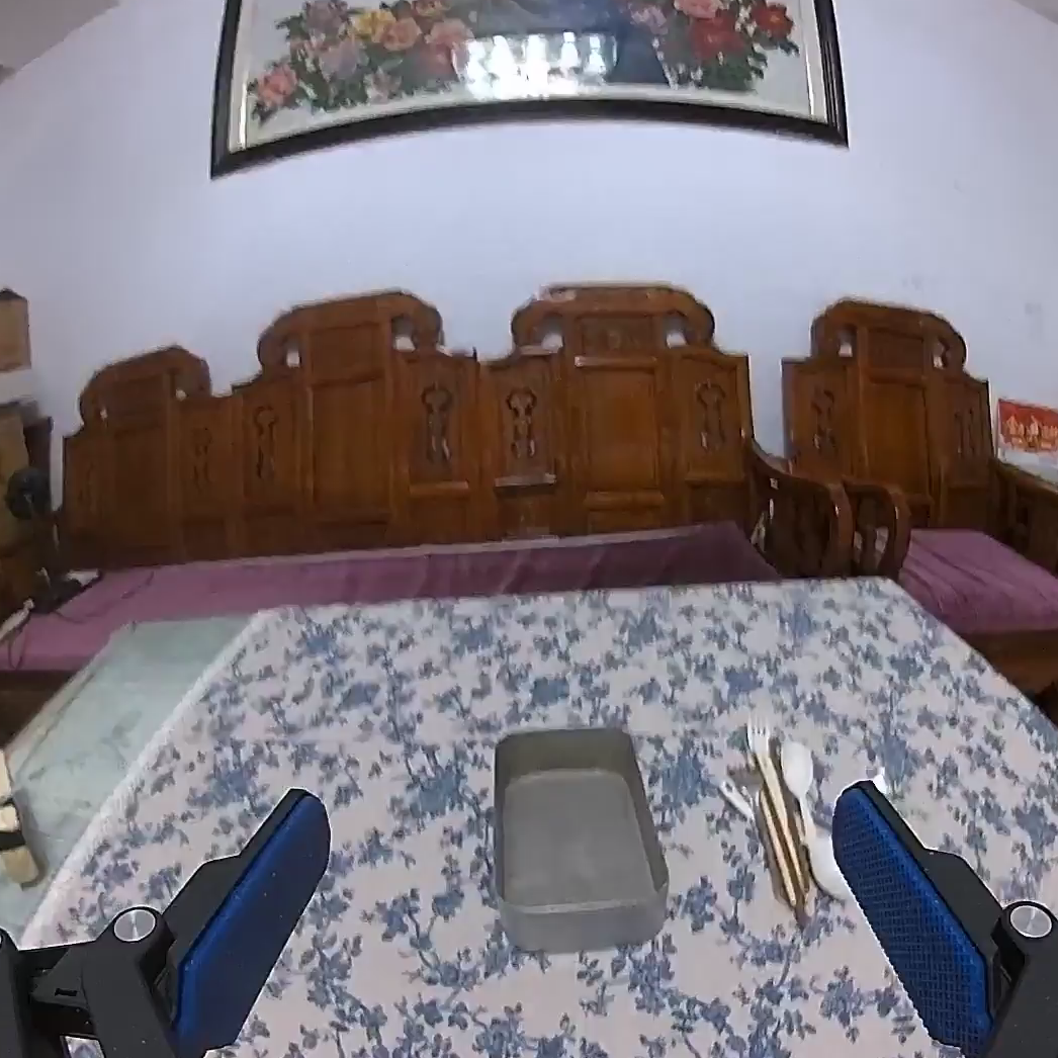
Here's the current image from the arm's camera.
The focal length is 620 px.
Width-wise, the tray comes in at 14 cm.
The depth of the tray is 48 cm.
